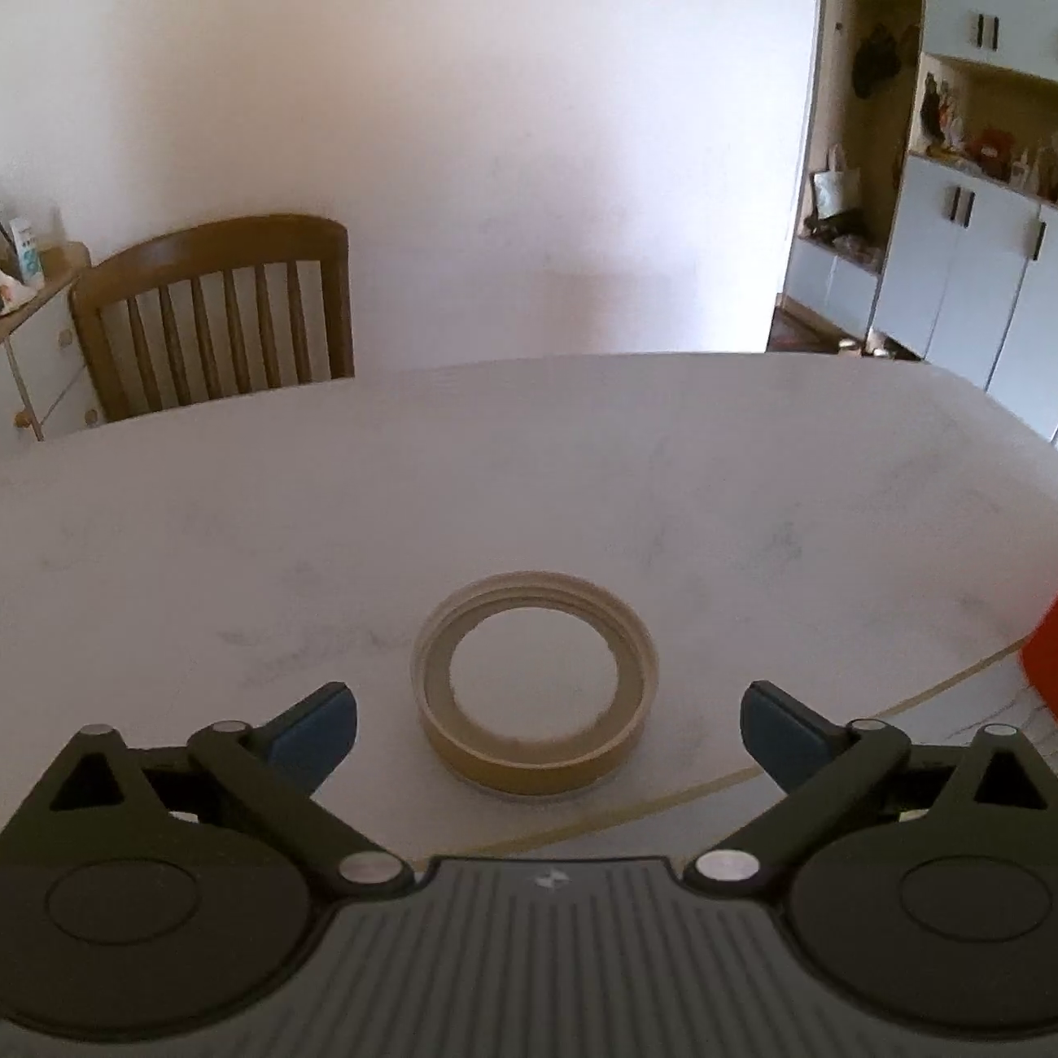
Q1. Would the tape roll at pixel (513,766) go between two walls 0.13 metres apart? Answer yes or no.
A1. Yes

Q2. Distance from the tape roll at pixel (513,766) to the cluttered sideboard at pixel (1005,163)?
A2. 2.667 metres

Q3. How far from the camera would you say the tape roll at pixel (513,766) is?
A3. 0.161 metres

